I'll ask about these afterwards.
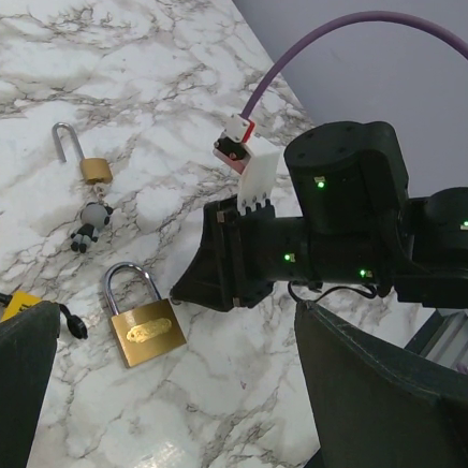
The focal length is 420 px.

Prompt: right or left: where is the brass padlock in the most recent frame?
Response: left

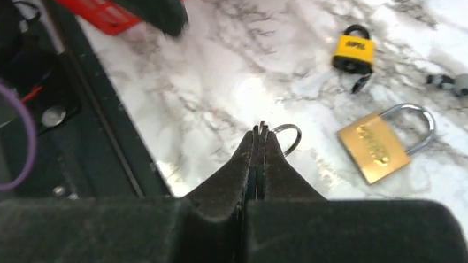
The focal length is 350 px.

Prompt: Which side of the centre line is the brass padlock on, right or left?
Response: right

